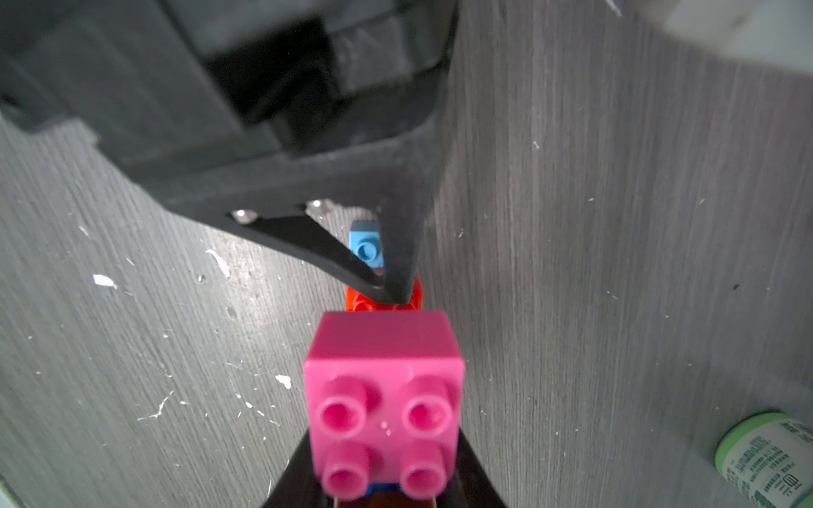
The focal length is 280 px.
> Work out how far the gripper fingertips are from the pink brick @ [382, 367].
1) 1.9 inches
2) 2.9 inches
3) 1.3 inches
1)
